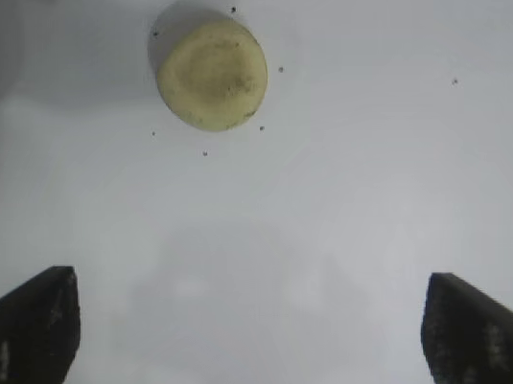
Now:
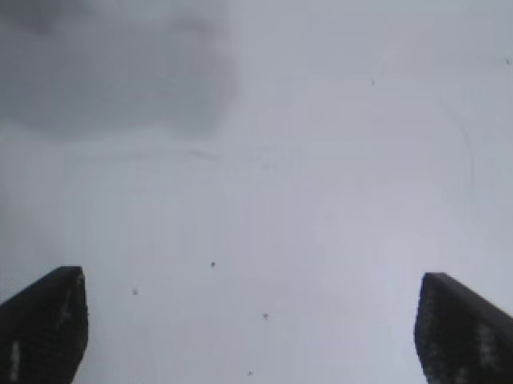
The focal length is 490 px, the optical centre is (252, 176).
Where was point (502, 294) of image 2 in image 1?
[504, 59]
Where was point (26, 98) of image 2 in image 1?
out of view
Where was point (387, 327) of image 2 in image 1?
[391, 85]
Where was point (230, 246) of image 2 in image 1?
out of view
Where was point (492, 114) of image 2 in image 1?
out of view
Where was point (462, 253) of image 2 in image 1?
[469, 15]
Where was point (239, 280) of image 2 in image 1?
[255, 27]
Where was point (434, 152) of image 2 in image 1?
out of view
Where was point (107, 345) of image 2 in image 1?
[127, 83]
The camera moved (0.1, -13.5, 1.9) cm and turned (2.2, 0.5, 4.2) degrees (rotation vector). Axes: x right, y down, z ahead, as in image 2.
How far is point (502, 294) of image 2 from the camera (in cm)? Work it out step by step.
In image 1: (504, 59)
Lens distortion: small
Corrected for the turn = (504, 59) rotated by (-2.2, -0.5, -4.2) degrees = (488, 61)
Parallax in y = 61 - 294 = -233 px
Pixels from centre = 61 - 176 = -115 px
Depth = (focal length * move down - pixels from centre * move ahead) / parallax = (490 * (-13.5) - (-115) * 1.9) / (-233) = (-6615 - (-218.5)) / (-233) = -6396.5 / (-233) = 27.5 cm
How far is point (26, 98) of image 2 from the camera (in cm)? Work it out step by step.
In image 1: out of view, so can't triangulate
Estimated depth ~ 26.7 cm
